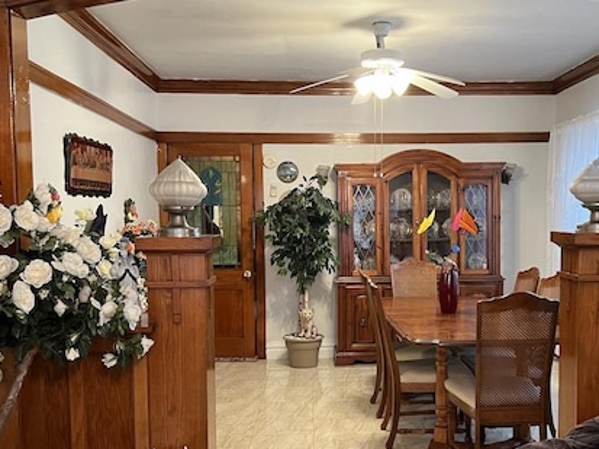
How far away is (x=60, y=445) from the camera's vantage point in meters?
2.45

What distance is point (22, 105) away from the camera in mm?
2484

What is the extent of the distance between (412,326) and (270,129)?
9.89ft

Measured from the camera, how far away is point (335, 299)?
645cm

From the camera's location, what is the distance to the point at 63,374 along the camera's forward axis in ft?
7.98

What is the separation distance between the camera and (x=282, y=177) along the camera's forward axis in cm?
650

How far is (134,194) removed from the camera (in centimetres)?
561

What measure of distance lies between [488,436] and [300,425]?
119cm

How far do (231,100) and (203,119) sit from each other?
0.30 metres

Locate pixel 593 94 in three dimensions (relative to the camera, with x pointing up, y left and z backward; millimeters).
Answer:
(1028, -2326, -5489)

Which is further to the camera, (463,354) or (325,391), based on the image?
(325,391)

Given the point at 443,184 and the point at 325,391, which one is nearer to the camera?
the point at 325,391

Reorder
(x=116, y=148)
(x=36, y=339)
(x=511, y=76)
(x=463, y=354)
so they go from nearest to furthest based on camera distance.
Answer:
1. (x=36, y=339)
2. (x=463, y=354)
3. (x=116, y=148)
4. (x=511, y=76)

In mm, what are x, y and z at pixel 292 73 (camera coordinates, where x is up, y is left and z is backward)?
(1274, 54, -6090)

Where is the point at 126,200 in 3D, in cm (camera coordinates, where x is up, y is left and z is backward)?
(17, 125, -529)

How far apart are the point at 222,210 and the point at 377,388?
2418mm

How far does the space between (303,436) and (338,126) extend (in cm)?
316

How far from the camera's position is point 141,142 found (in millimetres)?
5948

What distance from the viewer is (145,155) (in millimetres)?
6084

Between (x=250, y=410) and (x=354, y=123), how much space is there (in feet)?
9.48

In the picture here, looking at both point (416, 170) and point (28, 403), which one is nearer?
point (28, 403)

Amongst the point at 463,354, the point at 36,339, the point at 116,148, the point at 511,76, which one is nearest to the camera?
the point at 36,339

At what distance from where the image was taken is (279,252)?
6.16 meters
